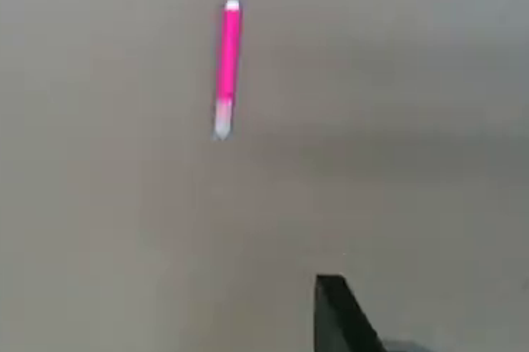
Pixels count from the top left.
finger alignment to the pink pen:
Right: 47 mm, then up: 68 mm.
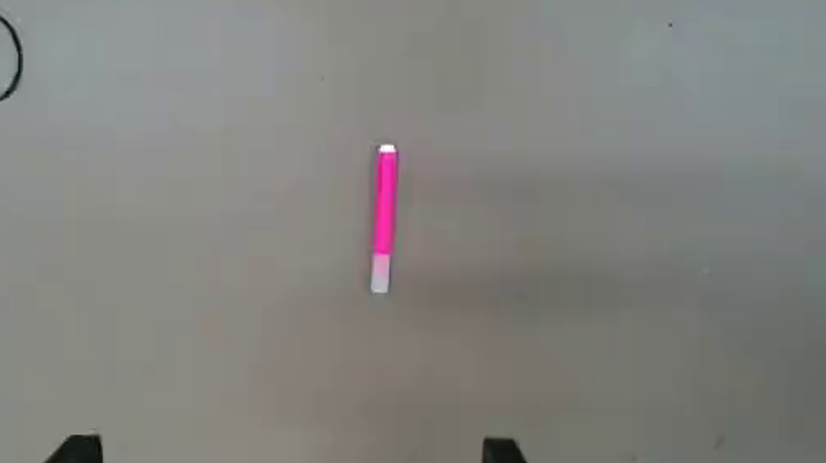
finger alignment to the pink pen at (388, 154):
Right: 51 mm, then up: 72 mm.
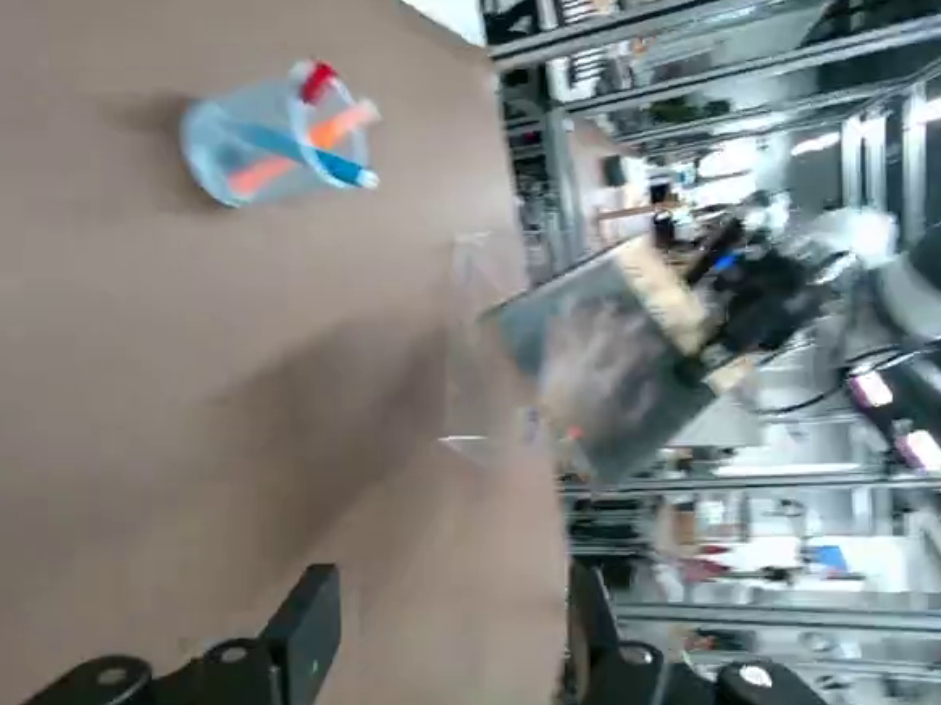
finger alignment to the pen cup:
Left: 177 mm, then up: 188 mm.
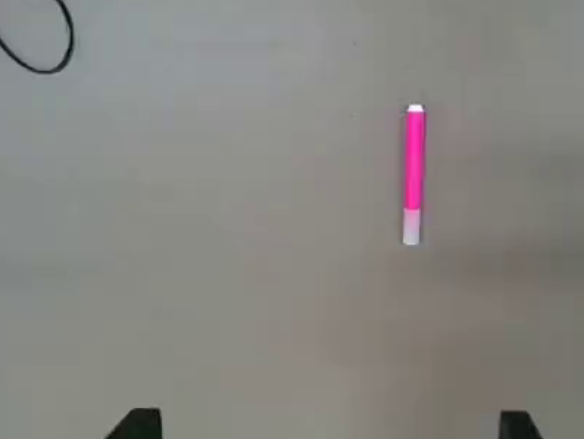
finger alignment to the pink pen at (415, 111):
Right: 49 mm, then up: 115 mm.
